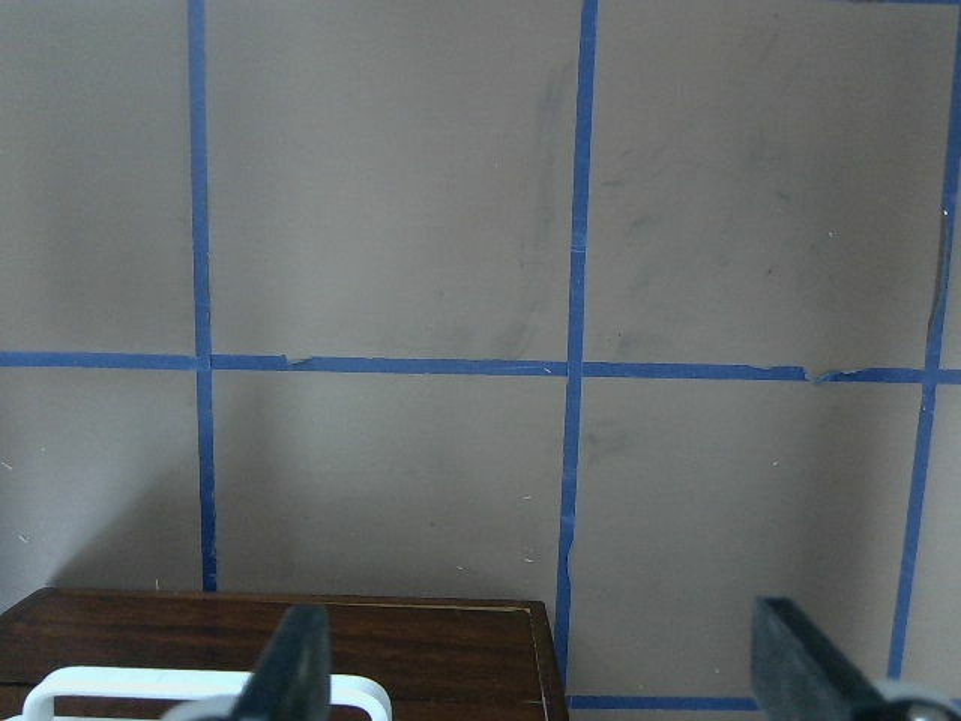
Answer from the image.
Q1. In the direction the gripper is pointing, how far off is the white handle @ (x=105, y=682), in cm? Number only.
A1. 14.7

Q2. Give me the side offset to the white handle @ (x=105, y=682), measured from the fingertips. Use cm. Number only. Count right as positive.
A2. -18.5

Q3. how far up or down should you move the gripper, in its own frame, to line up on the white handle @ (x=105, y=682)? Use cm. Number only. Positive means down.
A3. 10.2

